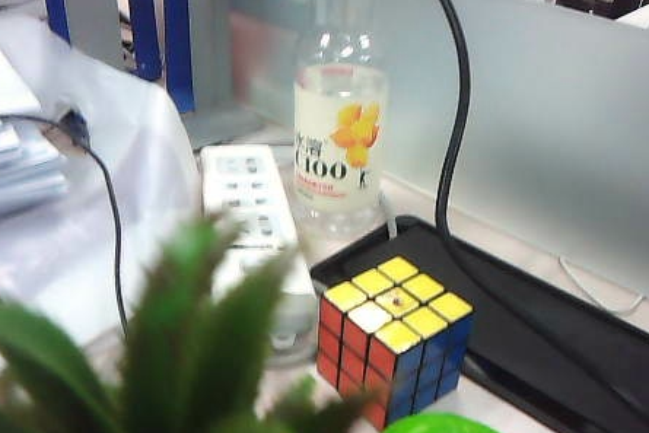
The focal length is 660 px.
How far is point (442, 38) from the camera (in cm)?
47.4
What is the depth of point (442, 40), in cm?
47.4
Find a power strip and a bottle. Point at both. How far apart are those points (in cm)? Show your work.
Power strip: at (244, 190), depth ≈ 45.3 cm
Bottle: at (342, 82), depth ≈ 41.9 cm
Gap across the image ≈ 9.3 cm
Depth gap = 45.3 - 41.9 = 3.4 cm
Total distance = √(gap across the image² + depth gap²) = √(9.3² + 3.4²) = 9.9 cm
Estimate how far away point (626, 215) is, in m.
0.45
